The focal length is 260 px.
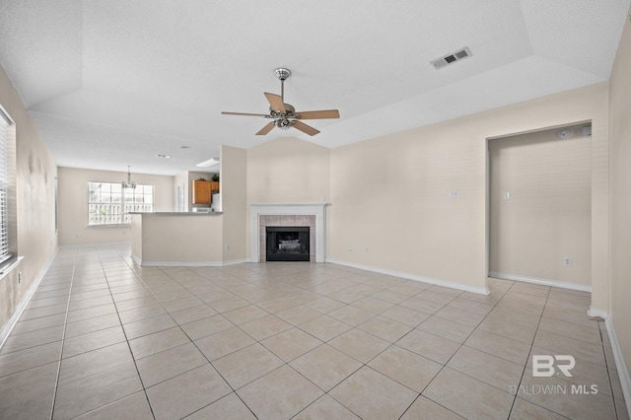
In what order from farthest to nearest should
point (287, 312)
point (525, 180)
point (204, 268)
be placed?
point (204, 268), point (525, 180), point (287, 312)

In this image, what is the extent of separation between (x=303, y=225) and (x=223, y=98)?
120 inches

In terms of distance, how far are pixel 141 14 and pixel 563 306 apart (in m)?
5.06

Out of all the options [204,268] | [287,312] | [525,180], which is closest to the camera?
[287,312]

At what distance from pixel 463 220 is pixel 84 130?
6.42m

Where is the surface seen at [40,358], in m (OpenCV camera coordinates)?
(-2.12, 1.14, 2.04)

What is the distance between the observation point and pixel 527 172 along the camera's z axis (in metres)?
4.04

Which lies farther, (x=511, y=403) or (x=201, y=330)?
(x=201, y=330)

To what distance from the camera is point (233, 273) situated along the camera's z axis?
186 inches

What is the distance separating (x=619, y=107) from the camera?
7.15ft

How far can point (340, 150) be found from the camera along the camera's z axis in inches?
216

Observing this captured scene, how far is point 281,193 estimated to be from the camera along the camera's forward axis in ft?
18.7

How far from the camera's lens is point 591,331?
8.07 feet

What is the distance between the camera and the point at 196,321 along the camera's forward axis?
270cm

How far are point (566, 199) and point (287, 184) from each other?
15.1 feet

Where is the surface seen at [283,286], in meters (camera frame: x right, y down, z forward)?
(-0.48, 1.14, 3.95)

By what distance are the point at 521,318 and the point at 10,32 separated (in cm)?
519

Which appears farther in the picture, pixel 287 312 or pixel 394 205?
pixel 394 205

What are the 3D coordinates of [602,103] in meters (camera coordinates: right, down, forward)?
(2.98, -1.11, 2.75)

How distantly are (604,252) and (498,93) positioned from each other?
80.7 inches

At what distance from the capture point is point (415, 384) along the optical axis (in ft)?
5.78

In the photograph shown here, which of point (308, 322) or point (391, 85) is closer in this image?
point (308, 322)

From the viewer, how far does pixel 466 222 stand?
3.76 metres
